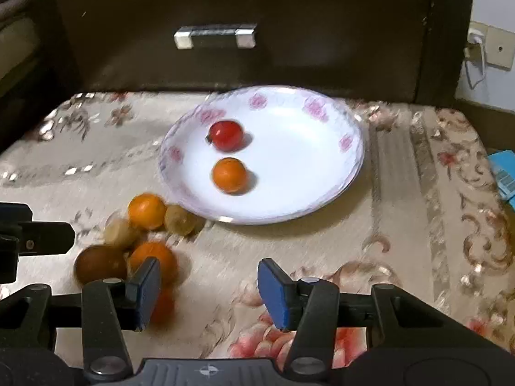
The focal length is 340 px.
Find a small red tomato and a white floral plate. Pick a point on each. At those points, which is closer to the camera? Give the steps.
Small red tomato: pixel (226, 134), depth ≈ 31.5 cm
White floral plate: pixel (309, 180), depth ≈ 28.0 cm
Compare the depths: 28.0 < 31.5
Answer: white floral plate
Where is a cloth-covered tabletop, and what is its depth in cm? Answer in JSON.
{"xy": [415, 240], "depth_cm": 22.5}
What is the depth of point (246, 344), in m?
0.202
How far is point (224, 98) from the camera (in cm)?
35.2
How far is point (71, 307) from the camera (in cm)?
8.2
